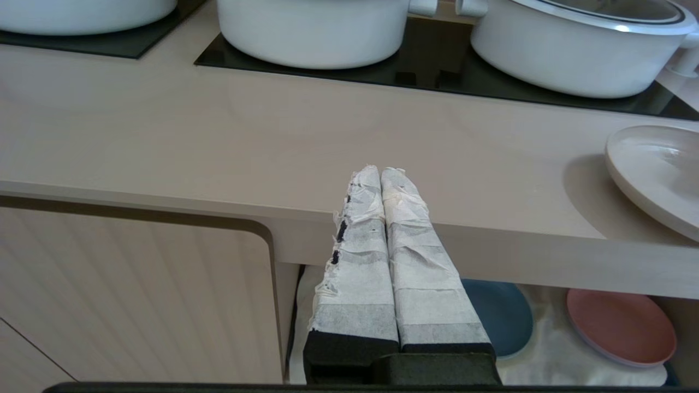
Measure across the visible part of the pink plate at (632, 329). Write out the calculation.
True span ≈ 20.2 cm
Edges: (572, 324), (675, 334)
Apparent span = √((675 - 572)² + (334 - 324)²) = 103 px
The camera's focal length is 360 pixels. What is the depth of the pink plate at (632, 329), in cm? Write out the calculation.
Depth = focal length × true span / apparent span = 360 × 20.2 / 103 = 70.6 cm
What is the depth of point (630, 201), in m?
0.39
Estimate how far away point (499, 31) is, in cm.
57.9
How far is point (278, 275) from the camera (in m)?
0.43
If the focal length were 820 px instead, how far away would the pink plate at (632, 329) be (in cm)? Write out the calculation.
Depth = focal length × true span / apparent span = 820 × 20.2 / 103 = 160.8 cm
